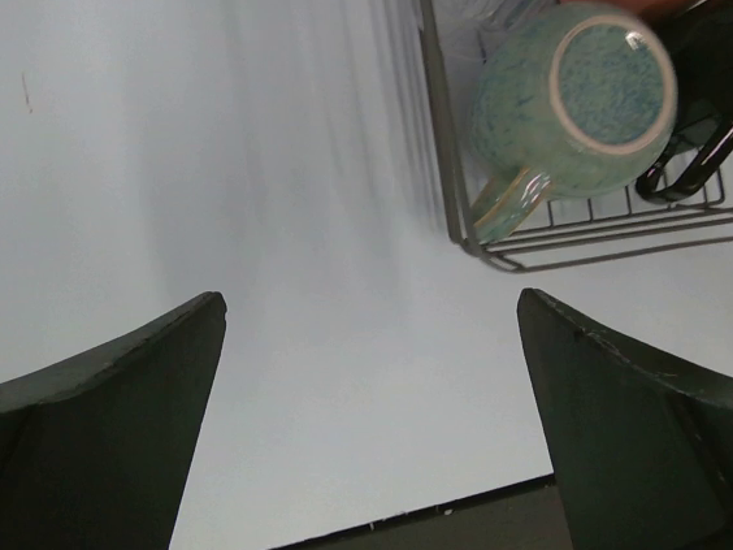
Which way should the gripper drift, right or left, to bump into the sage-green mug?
right

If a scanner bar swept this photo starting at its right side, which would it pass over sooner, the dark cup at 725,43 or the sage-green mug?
the dark cup

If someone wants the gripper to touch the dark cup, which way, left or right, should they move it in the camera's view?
right

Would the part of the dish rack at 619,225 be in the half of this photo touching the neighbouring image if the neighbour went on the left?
no

